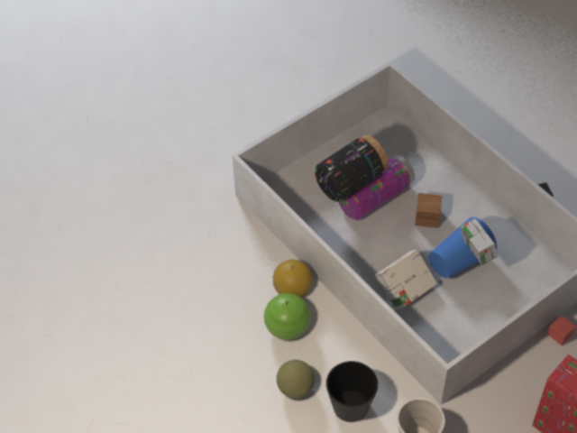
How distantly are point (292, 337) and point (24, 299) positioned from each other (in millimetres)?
512

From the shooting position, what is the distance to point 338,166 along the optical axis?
6.914 ft

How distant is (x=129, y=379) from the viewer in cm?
201.3

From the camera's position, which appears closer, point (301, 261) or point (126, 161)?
point (301, 261)

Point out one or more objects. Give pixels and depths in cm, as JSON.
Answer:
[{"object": "jar", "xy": [380, 188], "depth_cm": 218.6}]

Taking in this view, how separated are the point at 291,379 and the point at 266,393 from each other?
7.7 cm

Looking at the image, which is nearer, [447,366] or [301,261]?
[447,366]

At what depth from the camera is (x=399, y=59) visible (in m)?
2.490

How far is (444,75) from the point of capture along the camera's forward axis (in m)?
2.460

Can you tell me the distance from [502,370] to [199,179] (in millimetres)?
714

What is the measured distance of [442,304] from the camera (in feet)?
6.876

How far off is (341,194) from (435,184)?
253mm

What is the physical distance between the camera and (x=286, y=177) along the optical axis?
7.506ft

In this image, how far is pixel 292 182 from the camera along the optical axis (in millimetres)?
2279

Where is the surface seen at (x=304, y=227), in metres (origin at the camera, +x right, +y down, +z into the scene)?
(0.029, 0.020, 2.065)

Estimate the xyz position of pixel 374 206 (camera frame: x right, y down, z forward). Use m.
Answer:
(0.166, -0.020, 2.191)

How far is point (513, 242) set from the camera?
2.180 m

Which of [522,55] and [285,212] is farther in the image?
[522,55]
